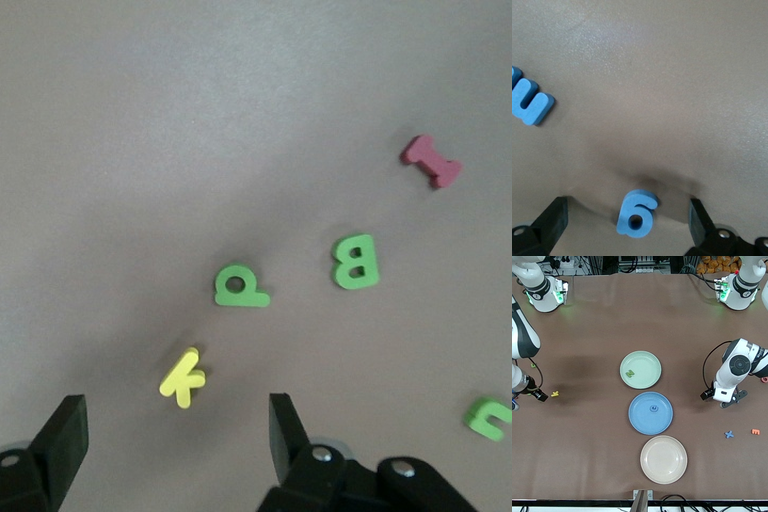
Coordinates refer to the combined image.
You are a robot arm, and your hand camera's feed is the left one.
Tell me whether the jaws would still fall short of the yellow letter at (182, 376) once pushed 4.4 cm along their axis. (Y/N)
Y
